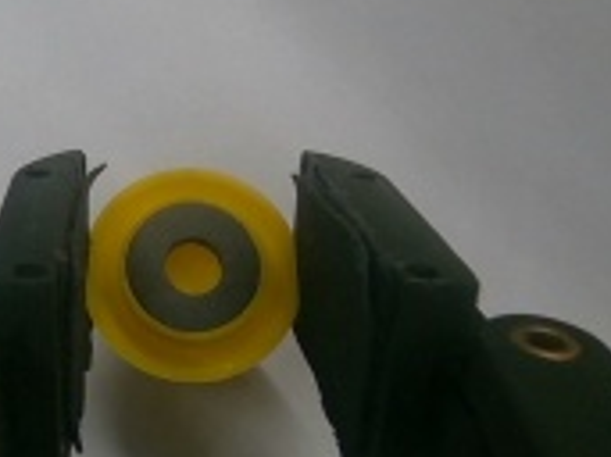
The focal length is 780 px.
the spot at (255, 33) vs the small yellow wheel at pixel (194, 276) depth delta: 6.6cm.
nearest pick (the spot at (344, 12), the spot at (280, 283)): The spot at (280, 283).
straight-line distance the small yellow wheel at pixel (194, 276) to the spot at (344, 12): 9.0cm.
the spot at (401, 244) depth value: 7.9cm.
the spot at (166, 373) camera depth: 8.6cm.
depth of the spot at (298, 283): 9.6cm.
distance from camera to the spot at (198, 319): 8.6cm.
